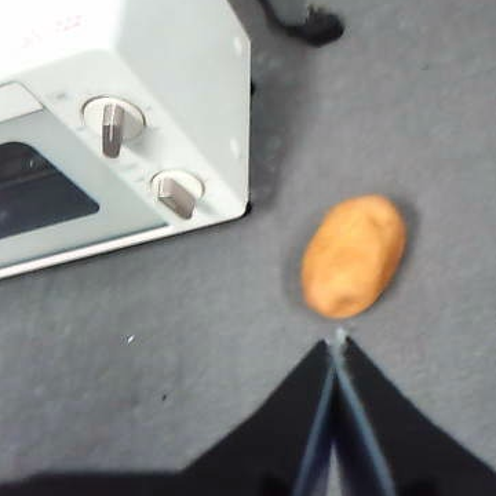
Input: What lateral offset separates the potato near (352, 256) from the gripper's fingertips (cm)? Format: JSON Count right as positive.
Output: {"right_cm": 0.7}
Input: How far does the hand need to go straight ahead to be even with the potato near (352, 256) (cm)? Format: JSON
Output: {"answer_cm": 26.5}
